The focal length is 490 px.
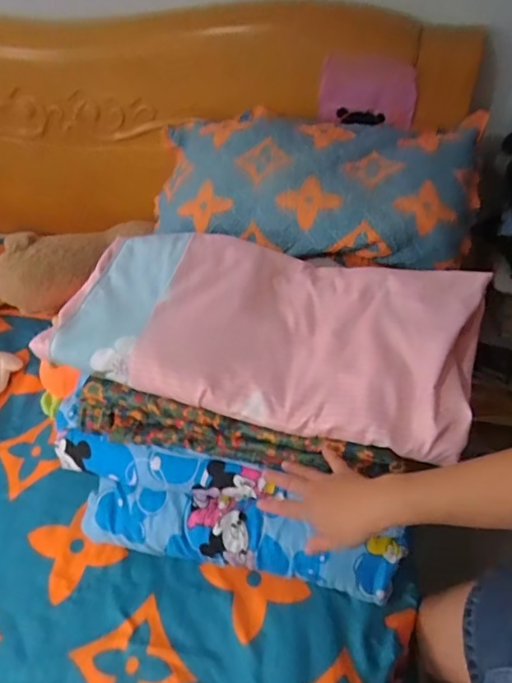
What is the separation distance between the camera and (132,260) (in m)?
0.811

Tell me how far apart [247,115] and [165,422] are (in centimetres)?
69.1

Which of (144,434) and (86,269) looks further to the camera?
(86,269)

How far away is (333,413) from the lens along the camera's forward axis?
2.054 ft

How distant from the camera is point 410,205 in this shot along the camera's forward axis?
0.847 metres

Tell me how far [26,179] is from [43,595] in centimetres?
105.4

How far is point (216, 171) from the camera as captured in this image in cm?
94.2

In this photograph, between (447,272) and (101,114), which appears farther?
(101,114)

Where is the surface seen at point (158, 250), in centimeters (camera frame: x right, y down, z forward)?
(-16.2, -15.1, 81.7)

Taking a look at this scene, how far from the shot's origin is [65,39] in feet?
4.425

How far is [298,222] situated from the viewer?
87.9 cm

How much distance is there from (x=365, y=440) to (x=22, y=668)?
2.033ft

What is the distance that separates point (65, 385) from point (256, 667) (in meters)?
0.613

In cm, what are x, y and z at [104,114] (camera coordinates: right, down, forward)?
(-35.0, -52.2, 113.0)

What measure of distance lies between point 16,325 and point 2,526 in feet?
1.726

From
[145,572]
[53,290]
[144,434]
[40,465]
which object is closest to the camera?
[144,434]

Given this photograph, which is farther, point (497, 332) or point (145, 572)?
point (497, 332)

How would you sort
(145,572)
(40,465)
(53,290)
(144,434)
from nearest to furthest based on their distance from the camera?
(144,434), (145,572), (40,465), (53,290)

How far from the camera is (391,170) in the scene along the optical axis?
921mm

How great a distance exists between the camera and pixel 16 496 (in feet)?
2.980

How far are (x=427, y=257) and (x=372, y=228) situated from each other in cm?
11.1

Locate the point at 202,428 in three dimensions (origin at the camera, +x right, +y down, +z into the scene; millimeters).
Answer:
(-73, 120, 677)

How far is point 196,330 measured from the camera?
2.271ft
